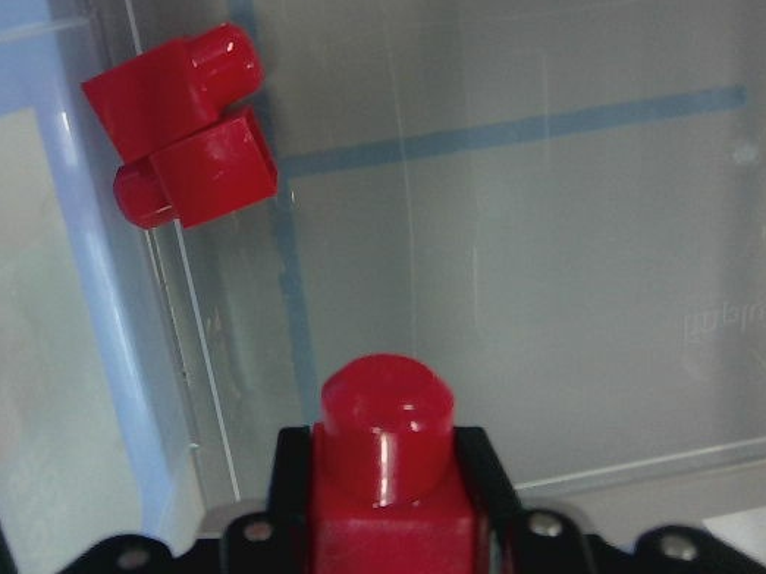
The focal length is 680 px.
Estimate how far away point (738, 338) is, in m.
0.327
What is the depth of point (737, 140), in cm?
29.6
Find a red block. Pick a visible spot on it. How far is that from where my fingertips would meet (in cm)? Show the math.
Where the fingertips would meet: at (381, 468), depth ~ 16.0 cm
Red block: at (391, 507), depth ~ 12.4 cm
Ahead = object depth - fingertip depth = 12.4 - 16.0 = -3.6 cm
Right of the fingertips ~ -0.1 cm
Down from the fingertips ~ -0.6 cm
Straight-line distance = sqrt(ahead**2 + right**2 + down**2) = sqrt((-3.6)**2 + (-0.1)**2 + (-0.6)**2) = 3.7 cm
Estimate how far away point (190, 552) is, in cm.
10.6
